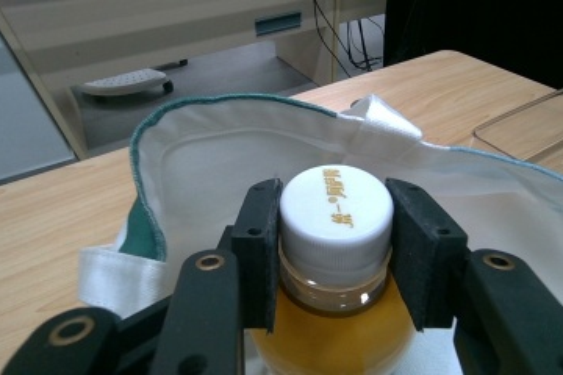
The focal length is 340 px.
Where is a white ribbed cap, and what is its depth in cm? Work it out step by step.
Location: (337, 208)
Edges: (282, 226), (390, 226)
Span in pixels = 390 - 282 = 108 px
Actual span: about 2.7 cm
Distance = focal length * actual span / span in pixels = 340 * 2.7 / 108 = 8.5 cm
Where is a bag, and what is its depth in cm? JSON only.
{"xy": [224, 142], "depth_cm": 15.9}
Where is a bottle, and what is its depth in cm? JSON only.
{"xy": [344, 330], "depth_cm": 8.2}
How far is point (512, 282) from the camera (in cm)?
6.2
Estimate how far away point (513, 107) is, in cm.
44.5
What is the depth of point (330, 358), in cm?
8.2
